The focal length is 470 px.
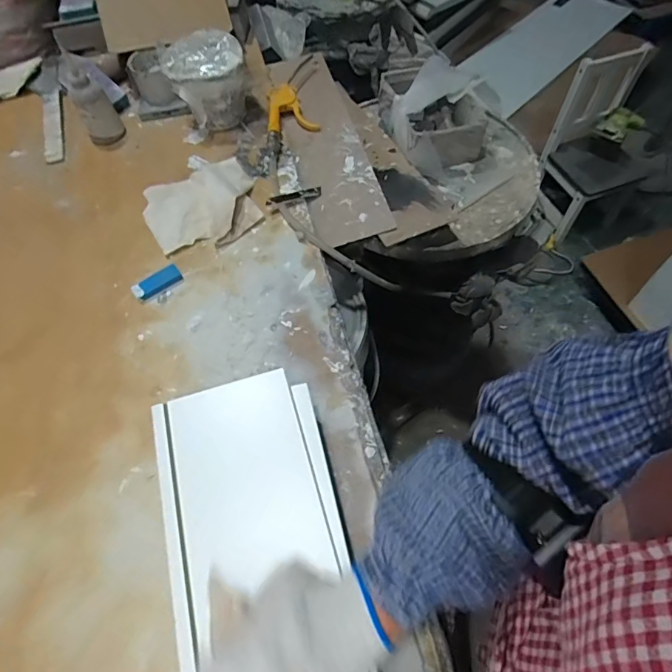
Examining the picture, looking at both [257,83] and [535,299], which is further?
[535,299]

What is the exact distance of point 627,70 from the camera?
1326mm

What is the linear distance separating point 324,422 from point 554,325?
1.268 metres

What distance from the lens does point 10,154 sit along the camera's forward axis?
33.77 inches

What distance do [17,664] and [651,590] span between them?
1.776ft

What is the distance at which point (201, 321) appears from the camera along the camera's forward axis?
630 mm

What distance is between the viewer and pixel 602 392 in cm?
27.6

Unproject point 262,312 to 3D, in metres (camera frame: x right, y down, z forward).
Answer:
(-0.101, -0.032, 0.639)

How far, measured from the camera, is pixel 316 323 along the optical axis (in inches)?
24.58

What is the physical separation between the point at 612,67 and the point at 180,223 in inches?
51.58

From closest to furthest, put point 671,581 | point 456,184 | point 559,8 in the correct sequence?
point 671,581 → point 456,184 → point 559,8

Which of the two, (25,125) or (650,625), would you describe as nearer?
(650,625)

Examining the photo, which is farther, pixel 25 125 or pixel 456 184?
pixel 25 125

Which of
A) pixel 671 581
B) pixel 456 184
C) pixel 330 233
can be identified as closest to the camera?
pixel 671 581

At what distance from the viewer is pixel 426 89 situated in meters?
0.808

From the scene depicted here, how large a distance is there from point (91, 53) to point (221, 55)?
40.7 centimetres

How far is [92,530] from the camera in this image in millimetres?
505

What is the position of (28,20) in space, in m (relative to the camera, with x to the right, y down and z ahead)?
(-0.630, -0.647, 0.953)

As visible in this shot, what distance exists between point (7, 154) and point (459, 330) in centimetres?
99.4

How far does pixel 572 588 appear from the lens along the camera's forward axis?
0.264m

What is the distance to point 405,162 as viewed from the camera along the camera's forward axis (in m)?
0.783

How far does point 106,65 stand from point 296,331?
31.13 inches

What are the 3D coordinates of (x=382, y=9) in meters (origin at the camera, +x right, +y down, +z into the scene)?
(0.116, -0.814, 1.158)
